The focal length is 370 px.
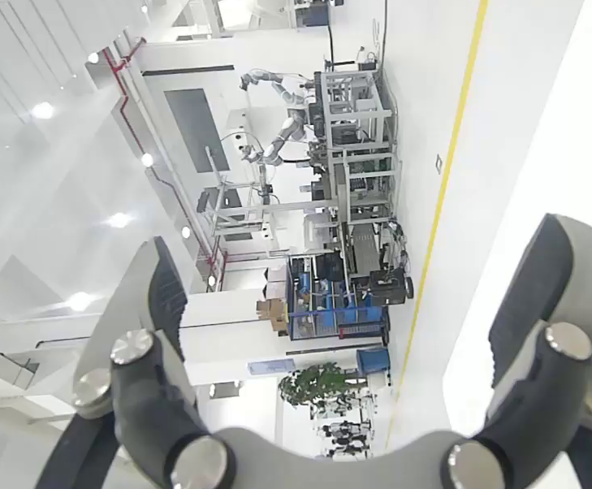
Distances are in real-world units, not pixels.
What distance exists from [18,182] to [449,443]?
14.853ft

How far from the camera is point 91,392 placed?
0.086 m

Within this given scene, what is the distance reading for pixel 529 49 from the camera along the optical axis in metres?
1.360

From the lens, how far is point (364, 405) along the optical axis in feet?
19.530

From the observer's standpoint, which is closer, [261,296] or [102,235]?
[102,235]

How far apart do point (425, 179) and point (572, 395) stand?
328.5cm

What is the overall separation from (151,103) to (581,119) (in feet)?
19.825

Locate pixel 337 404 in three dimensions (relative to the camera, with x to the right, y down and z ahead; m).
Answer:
(0.732, 2.600, 6.145)

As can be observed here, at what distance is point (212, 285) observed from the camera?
7095mm

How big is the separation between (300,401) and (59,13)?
5565 mm

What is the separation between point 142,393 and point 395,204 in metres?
4.636

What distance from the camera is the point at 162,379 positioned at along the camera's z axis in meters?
0.084

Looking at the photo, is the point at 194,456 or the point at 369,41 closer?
the point at 194,456

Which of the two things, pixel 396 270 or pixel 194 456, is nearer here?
pixel 194 456

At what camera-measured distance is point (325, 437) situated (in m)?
6.400

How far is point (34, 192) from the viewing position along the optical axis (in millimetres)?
3755

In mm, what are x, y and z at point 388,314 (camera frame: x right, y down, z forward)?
(1428, 1038, 5422)

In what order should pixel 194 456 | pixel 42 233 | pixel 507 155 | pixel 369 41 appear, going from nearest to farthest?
pixel 194 456 < pixel 507 155 < pixel 42 233 < pixel 369 41

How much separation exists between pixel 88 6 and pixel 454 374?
4678mm

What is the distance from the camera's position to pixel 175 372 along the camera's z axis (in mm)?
87

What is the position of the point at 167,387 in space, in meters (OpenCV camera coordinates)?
(-0.026, 0.029, 0.081)

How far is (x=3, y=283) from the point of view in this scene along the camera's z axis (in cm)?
387.3

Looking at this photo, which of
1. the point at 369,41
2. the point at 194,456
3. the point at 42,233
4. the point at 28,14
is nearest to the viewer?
the point at 194,456
